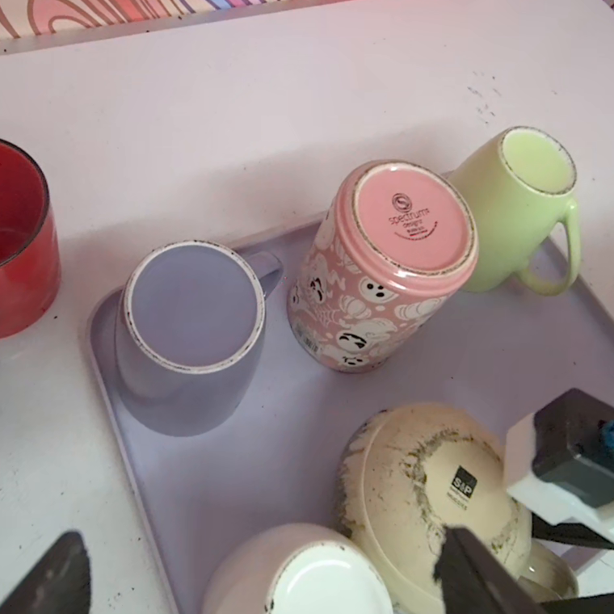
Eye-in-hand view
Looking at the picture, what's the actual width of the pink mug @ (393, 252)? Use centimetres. 7.8 centimetres
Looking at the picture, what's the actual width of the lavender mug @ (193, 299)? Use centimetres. 7.4 centimetres
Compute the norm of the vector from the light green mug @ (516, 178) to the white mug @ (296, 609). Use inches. 10.8 inches
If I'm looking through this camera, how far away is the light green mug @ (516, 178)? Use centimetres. 35.5 centimetres
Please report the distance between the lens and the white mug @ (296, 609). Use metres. 0.209 metres
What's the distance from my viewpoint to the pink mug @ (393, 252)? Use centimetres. 29.0 centimetres
